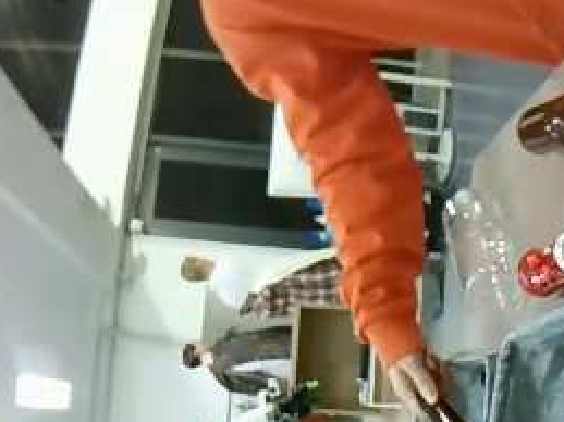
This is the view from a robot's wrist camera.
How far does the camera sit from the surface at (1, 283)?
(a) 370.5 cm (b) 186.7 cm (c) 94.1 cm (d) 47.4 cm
a
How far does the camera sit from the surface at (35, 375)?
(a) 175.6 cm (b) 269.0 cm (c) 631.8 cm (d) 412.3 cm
d
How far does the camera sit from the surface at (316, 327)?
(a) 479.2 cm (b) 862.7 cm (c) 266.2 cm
c
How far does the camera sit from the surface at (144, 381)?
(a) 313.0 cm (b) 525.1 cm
b
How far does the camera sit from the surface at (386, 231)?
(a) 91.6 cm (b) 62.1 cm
a
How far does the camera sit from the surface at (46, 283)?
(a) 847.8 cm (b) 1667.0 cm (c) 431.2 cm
c
